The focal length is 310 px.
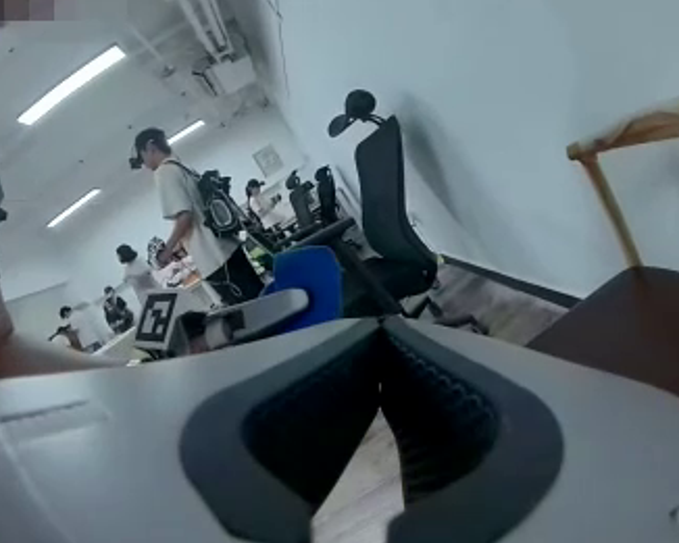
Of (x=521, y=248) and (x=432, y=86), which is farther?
(x=521, y=248)

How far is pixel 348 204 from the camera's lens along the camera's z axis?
4.272 meters

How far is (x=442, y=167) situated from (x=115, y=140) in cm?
575.2

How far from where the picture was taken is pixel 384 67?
107.7 centimetres

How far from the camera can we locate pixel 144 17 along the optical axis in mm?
2534

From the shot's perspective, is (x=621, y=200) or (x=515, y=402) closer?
(x=515, y=402)

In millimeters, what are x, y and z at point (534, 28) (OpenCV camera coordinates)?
(380, -455, 414)

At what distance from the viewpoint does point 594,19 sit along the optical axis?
11.79 inches

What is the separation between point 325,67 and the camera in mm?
1704

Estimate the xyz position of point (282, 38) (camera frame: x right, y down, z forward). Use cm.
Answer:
(-54.9, -188.7, 214.7)

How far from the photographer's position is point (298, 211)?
3.532 meters

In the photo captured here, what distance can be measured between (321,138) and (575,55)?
3.124 meters

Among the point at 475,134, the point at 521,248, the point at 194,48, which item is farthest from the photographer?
the point at 194,48

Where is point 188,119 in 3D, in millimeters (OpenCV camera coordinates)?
(-2753, -2488, 4919)

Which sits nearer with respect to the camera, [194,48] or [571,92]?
[571,92]

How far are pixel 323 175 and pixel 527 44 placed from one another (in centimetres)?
324.1

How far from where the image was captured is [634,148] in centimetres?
40.8

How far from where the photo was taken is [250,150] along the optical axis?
19.044 ft

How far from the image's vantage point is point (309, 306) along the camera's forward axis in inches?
12.60

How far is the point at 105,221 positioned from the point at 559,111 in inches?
270.12

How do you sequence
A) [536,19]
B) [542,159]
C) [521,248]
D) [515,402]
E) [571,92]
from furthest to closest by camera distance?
[521,248], [542,159], [571,92], [536,19], [515,402]

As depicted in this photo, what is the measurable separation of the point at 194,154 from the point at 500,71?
6154 millimetres

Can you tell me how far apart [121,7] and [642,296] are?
424.2 centimetres
